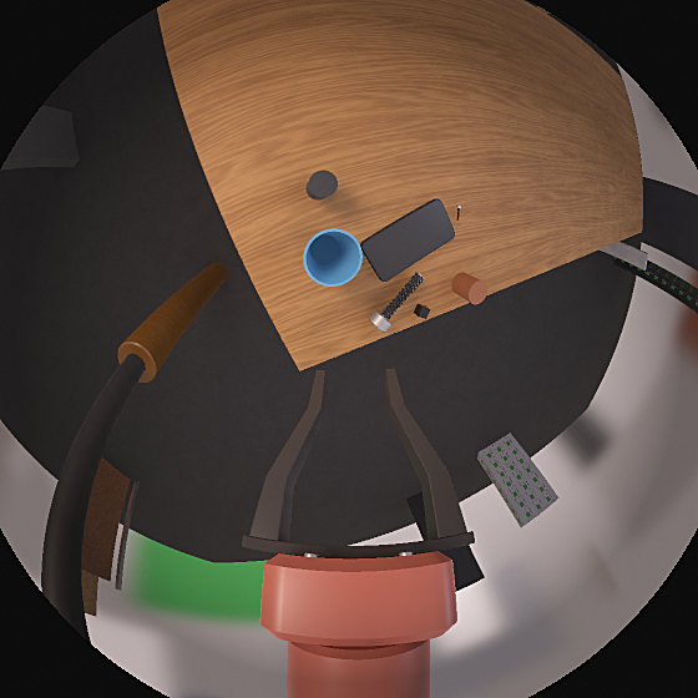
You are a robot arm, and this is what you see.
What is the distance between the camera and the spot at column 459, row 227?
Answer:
13.9 inches.
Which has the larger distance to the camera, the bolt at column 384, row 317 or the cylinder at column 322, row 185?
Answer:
The bolt.
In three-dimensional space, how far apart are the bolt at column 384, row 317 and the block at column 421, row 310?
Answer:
2.9 inches.
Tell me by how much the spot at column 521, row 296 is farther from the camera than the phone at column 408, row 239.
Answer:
36.5 inches.
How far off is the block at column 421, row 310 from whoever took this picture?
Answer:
15.9 inches.
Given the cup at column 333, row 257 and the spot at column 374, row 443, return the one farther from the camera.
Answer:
The spot at column 374, row 443.
